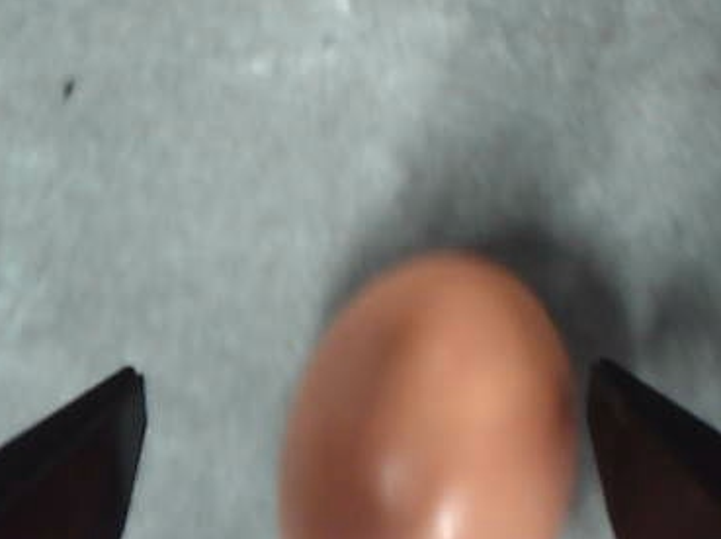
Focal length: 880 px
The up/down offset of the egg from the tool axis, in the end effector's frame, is 0.2 inches down.
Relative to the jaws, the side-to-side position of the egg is 0.3 inches to the right.
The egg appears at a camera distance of 4.7 inches.
